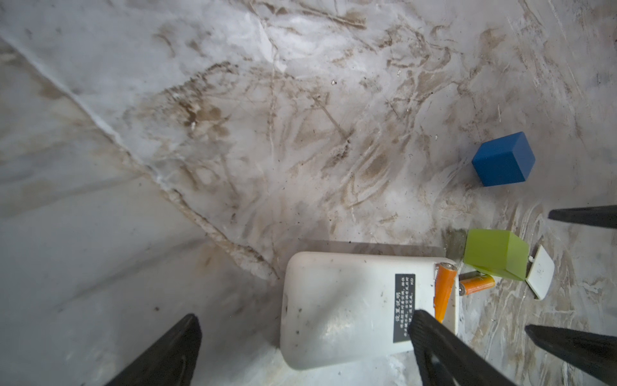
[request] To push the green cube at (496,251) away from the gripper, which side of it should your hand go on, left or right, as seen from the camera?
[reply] Left
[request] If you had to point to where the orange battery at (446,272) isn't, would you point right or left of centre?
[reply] Left
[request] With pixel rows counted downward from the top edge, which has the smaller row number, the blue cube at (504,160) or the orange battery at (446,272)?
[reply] The blue cube
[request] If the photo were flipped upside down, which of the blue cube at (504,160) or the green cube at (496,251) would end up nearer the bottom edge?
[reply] The blue cube
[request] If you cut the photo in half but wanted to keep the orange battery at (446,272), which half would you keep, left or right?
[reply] Right
